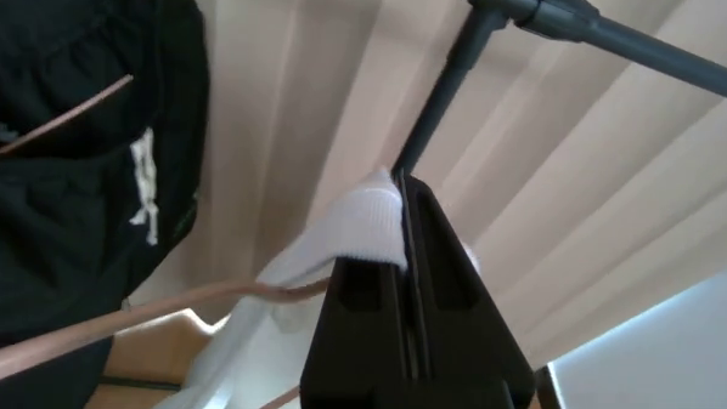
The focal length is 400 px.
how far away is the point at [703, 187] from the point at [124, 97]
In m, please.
About 0.932 m
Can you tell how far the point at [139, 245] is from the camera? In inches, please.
About 20.3 in
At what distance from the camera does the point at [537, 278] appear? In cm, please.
About 98.9 cm
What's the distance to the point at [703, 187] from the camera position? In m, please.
About 0.727 m
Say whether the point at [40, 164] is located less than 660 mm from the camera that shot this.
Yes
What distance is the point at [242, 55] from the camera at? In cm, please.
About 57.8 cm
